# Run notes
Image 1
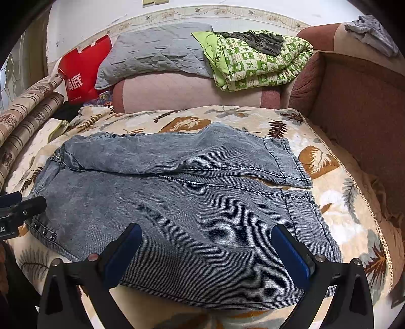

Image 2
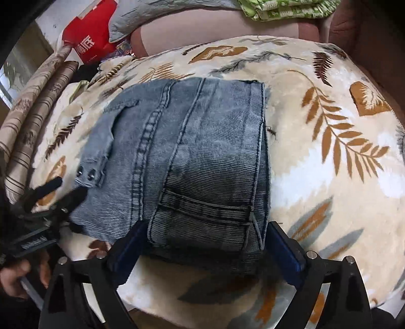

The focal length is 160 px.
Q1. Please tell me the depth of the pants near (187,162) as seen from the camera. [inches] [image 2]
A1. 4.6 inches.

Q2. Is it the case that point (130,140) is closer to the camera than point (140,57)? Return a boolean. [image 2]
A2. True

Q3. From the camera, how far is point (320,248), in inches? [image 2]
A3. 3.6 inches.

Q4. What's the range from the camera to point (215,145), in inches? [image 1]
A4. 9.6 inches.

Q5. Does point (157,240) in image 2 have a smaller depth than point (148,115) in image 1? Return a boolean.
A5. True

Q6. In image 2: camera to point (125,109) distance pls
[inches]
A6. 6.2 inches.

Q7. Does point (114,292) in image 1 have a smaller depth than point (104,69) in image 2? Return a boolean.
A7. True

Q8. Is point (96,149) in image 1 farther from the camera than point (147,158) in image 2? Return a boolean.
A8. True

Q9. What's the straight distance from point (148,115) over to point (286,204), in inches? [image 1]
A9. 20.7 inches.

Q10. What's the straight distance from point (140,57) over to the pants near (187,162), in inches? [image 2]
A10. 27.8 inches.

